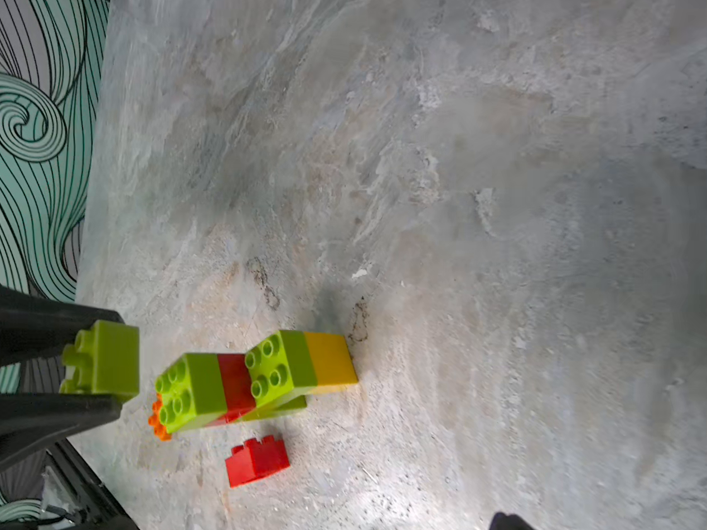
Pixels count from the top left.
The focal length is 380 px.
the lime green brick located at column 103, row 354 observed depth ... 17.6 cm
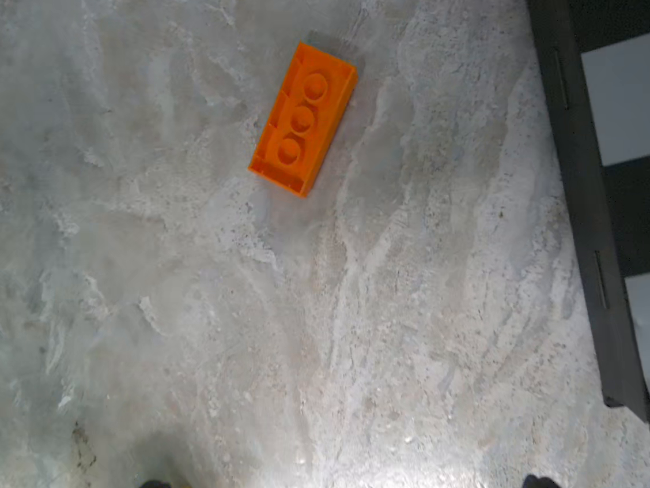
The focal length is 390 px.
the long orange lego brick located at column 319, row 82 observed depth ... 18.8 cm
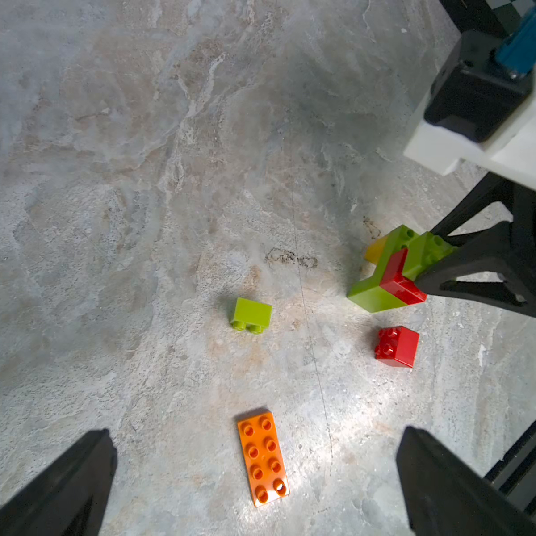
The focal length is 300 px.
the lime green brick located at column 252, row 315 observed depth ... 25.9 cm
